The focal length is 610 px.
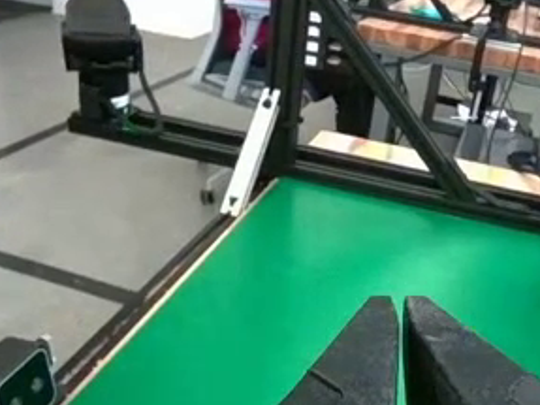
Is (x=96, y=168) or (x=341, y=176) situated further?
(x=96, y=168)

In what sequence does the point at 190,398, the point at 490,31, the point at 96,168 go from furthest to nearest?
the point at 96,168 → the point at 490,31 → the point at 190,398

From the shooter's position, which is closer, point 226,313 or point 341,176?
point 226,313

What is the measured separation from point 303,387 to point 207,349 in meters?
0.40

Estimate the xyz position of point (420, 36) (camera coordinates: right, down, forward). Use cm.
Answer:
(43.0, -47.1, 171.5)

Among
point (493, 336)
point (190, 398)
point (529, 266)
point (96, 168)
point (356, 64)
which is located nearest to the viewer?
point (190, 398)

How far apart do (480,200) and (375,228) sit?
14.1cm

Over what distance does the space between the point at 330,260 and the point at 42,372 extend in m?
0.28

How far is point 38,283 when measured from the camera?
7.130 ft

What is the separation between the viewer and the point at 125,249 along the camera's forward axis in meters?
2.38

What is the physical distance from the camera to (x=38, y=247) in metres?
2.38

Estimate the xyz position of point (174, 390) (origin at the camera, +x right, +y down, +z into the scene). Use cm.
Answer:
(-6.4, 12.7, 42.0)

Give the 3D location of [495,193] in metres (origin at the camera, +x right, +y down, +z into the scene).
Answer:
(0.273, -0.012, 0.710)

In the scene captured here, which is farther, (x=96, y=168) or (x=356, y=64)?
(x=96, y=168)

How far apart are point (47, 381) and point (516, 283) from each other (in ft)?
1.34

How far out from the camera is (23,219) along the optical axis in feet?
8.43

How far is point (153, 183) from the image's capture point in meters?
2.94

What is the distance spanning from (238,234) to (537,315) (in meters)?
0.29

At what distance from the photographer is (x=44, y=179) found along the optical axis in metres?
2.92

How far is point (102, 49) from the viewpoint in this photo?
779 mm

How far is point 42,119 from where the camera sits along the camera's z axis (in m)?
3.56

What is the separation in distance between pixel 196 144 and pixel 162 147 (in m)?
0.05

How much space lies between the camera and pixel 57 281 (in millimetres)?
2191
